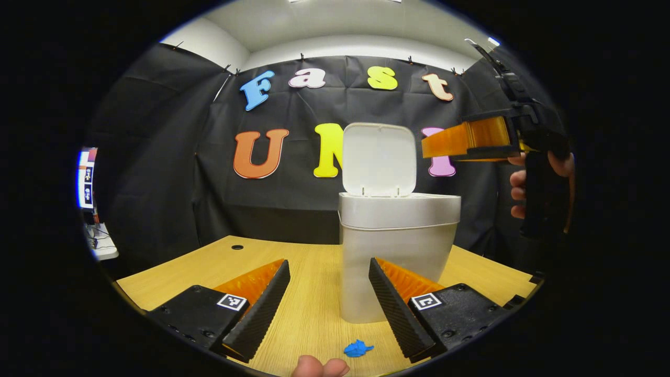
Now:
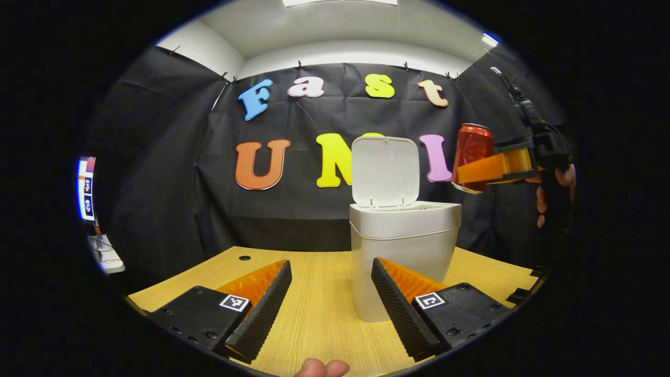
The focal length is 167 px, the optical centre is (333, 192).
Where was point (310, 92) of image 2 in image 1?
[311, 83]
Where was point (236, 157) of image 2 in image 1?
[235, 146]
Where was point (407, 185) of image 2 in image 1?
[403, 175]
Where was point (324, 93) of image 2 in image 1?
[325, 84]
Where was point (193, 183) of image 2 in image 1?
[192, 171]
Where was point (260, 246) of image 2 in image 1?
[254, 236]
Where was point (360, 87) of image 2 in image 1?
[362, 79]
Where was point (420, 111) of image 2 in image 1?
[423, 104]
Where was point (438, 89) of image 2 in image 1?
[443, 83]
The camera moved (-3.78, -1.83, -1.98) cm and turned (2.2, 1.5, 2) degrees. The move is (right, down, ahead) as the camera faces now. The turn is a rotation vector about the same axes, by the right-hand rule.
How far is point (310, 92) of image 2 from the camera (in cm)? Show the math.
In image 1: (311, 83)
Lens distortion: too large to triangulate
Depth by eye ≈ 83.9 cm
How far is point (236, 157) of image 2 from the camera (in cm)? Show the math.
In image 1: (235, 146)
Lens distortion: too large to triangulate
Depth by eye ≈ 80.7 cm
